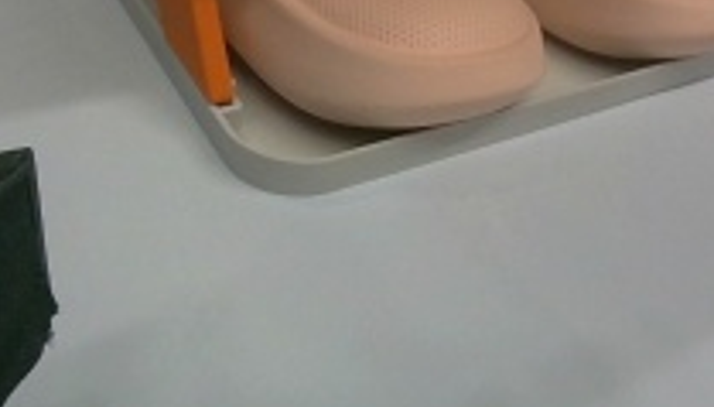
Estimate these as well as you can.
range pixel x=97, y=282 to pixel x=363, y=176 (centimetres): 7.4
pixel x=367, y=15 distance to camera (centimetres): 19.6
true distance pixel x=298, y=217 to pixel x=333, y=353 (centimetres): 4.2
nearest to cam (pixel x=298, y=217|pixel x=333, y=353): pixel x=333, y=353
pixel x=363, y=176 distance from viewpoint (centimetres): 20.2
depth to pixel x=97, y=282 (centimetres): 16.8
pixel x=223, y=63 ↔ pixel x=367, y=15 distance (centimetres): 4.1
